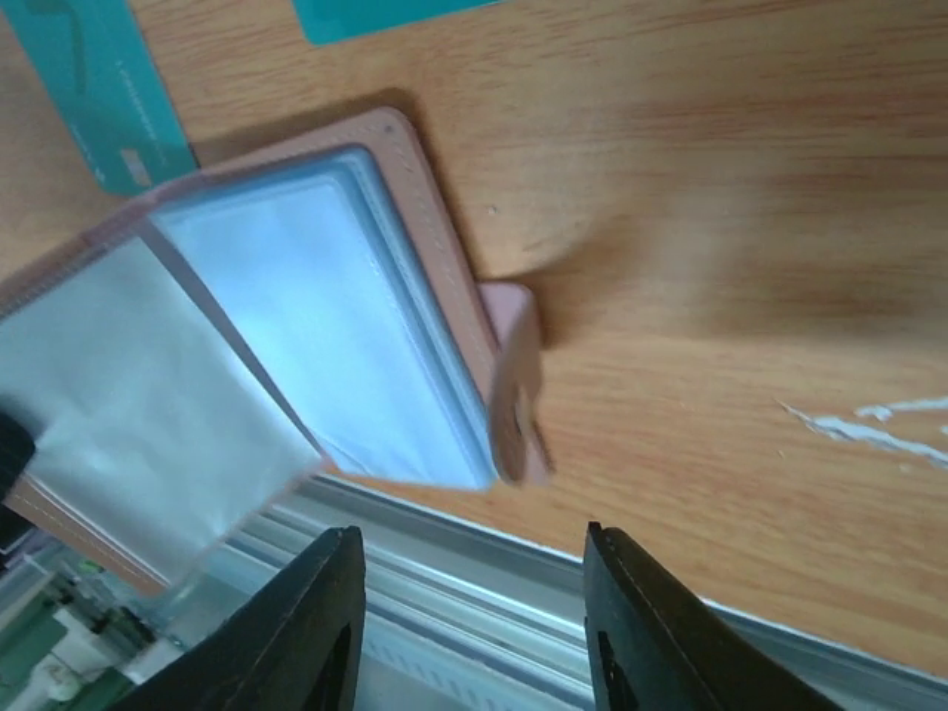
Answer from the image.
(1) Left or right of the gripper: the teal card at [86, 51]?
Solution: The answer is left.
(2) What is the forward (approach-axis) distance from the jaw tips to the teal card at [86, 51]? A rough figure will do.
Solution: I'd say 9cm.
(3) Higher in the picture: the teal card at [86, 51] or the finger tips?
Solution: In the picture, the teal card at [86, 51] appears higher than the finger tips.
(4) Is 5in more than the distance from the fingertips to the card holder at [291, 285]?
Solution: yes
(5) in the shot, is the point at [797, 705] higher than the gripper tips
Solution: No.
